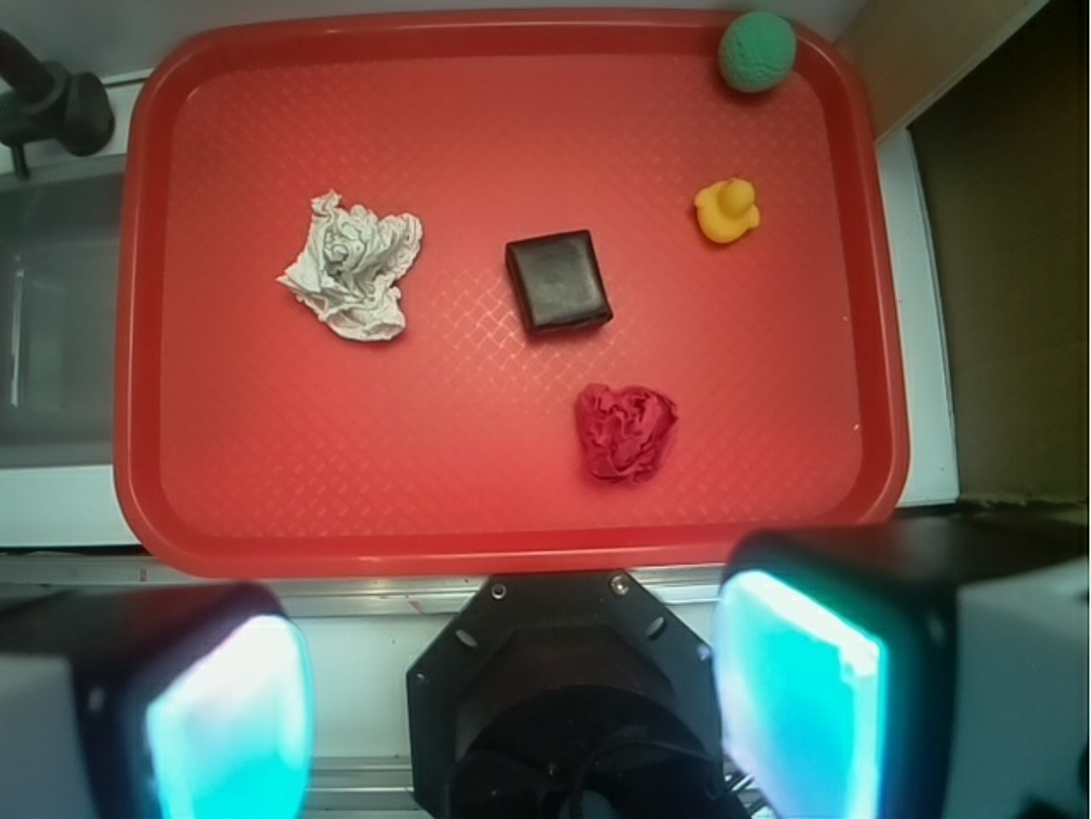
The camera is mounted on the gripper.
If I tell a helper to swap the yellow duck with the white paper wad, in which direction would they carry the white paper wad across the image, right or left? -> Right.
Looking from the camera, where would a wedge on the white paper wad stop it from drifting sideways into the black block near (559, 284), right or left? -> Right.
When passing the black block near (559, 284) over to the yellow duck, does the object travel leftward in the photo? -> No.
